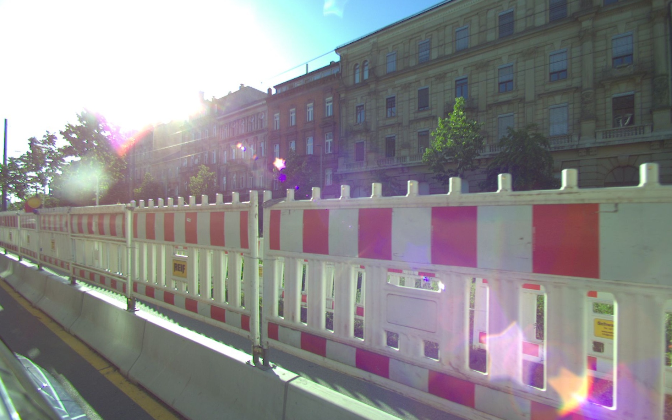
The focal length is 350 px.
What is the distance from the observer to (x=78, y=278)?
27.8ft

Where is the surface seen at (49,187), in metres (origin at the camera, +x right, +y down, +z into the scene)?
(-16.07, -1.21, 19.58)

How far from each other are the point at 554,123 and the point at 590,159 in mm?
3411

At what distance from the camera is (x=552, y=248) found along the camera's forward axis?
1203cm

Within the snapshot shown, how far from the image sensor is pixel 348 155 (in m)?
36.4

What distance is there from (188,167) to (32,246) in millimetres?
55872

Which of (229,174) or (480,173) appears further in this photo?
(229,174)

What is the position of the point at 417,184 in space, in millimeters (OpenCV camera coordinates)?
(7128, -2190, 31210)

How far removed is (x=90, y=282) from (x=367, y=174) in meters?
28.2

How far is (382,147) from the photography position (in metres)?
33.7

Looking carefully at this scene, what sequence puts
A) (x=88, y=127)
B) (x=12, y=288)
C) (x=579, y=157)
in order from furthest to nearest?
(x=579, y=157)
(x=88, y=127)
(x=12, y=288)

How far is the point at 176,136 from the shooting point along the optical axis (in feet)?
238

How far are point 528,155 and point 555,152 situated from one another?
5.40 metres

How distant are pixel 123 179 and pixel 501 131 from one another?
81.9ft

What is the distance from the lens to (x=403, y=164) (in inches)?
1230

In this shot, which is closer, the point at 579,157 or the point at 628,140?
the point at 628,140

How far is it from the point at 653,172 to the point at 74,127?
2921cm

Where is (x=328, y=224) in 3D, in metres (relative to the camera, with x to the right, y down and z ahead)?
(-0.86, 1.49, 38.67)

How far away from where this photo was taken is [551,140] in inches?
966

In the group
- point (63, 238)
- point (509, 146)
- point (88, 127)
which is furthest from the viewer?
point (509, 146)

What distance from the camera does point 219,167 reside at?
52460 millimetres

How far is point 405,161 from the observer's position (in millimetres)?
31264

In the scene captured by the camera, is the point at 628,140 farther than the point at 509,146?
No
